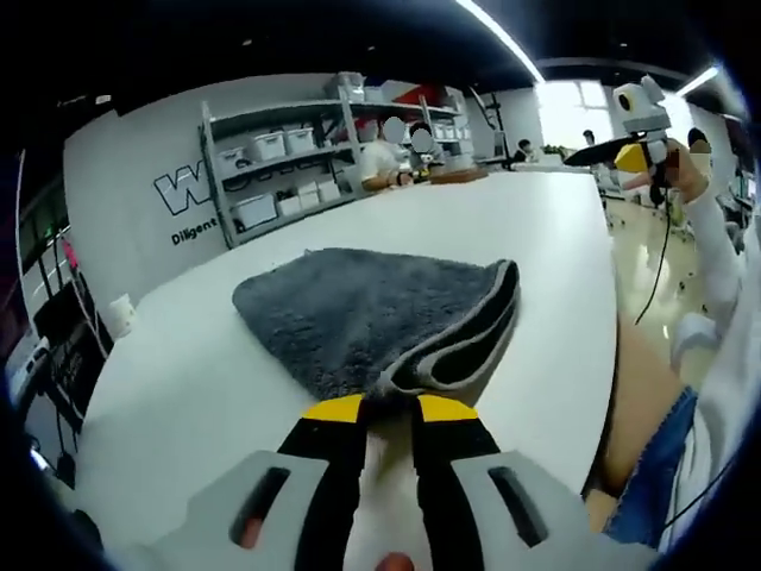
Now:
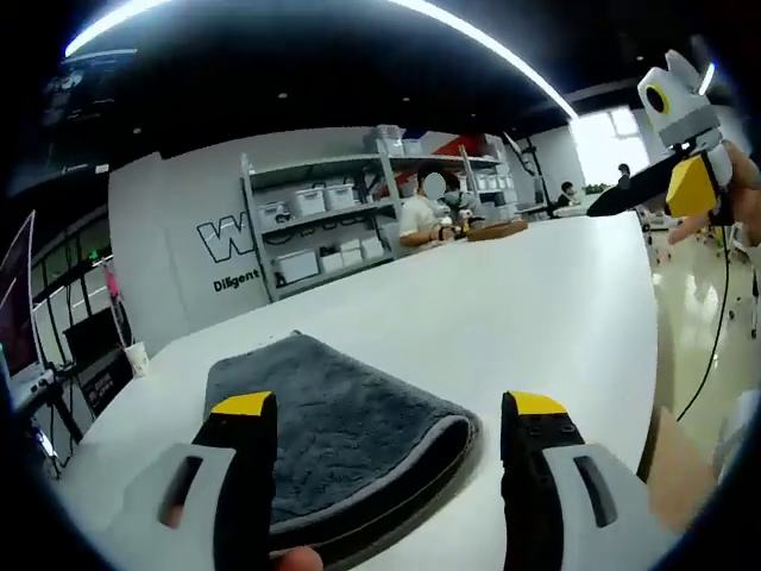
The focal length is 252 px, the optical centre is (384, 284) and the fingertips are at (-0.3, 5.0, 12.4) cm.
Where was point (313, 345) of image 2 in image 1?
[346, 251]
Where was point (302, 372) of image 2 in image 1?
[358, 267]
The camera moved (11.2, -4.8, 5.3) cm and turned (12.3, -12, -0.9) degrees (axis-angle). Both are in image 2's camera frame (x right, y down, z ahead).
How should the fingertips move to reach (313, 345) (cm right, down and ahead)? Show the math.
In image 1: (346, 251)
Lens distortion: small
Corrected for the turn = (346, 251) rotated by (-12.3, 12, 0.9) degrees = (399, 305)
Shift in x = 399 - 313 = 86 px
Pixels from centre = 399 - 384 = 15 px
Depth = (focal length · move right - pixels from centre · move ahead) / shift = (252 · 11.2 - 15 · 5.3) / 86 = (2822.4 - 79.5) / 86 = 2742.9 / 86 = 31.9 cm
Right of the camera ≈ -9.5 cm
Down from the camera ≈ 8.1 cm
Offset = (right, down, depth) - fingertips = (-9.5, 8.1, 31.9) - (-0.3, 5.0, 12.4) = (-9.2, 3.1, 19.5) cm
Between the fingers? no
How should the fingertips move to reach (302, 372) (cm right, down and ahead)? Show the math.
In image 1: (358, 267)
Lens distortion: small
Corrected for the turn = (358, 267) rotated by (-12.3, 12, 0.9) degrees = (411, 322)
Shift in x = 411 - 302 = 109 px
Pixels from centre = 411 - 384 = 27 px
Depth = (focal length · move right - pixels from centre · move ahead) / shift = (252 · 11.2 - 27 · 5.3) / 109 = (2822.4 - 143.1) / 109 = 2679.3 / 109 = 24.6 cm
Right of the camera ≈ -8.7 cm
Down from the camera ≈ 9.4 cm
Offset = (right, down, depth) - fingertips = (-8.7, 9.4, 24.6) - (-0.3, 5.0, 12.4) = (-8.4, 4.4, 12.2) cm
Between the fingers? no
